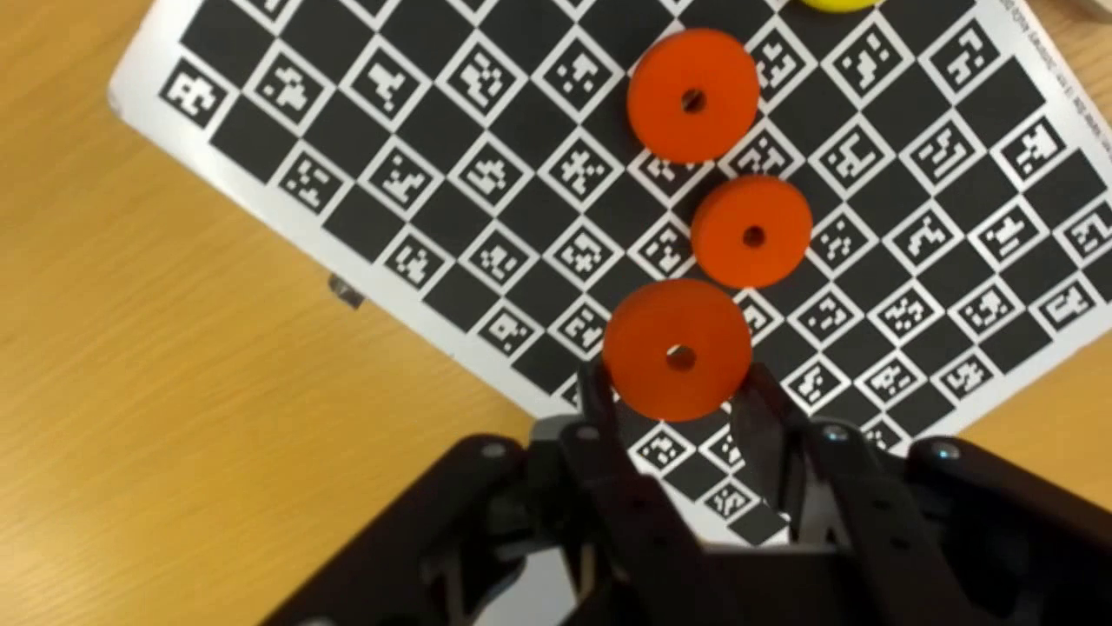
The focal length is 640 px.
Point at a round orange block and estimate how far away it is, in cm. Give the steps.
Position in the image: (685, 359)
Edges: (646, 286), (709, 412)
Size in the image = √((709 − 646)² + (412 − 286)²) = 141 px
Real size ≈ 3.6 cm
Distance = focal length × real size ÷ size in the image = 640 × 3.6 ÷ 141 = 16.3 cm
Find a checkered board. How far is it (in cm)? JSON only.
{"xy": [407, 124], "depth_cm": 19.2}
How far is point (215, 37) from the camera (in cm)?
18.0
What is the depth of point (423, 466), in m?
0.285
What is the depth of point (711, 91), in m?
0.179
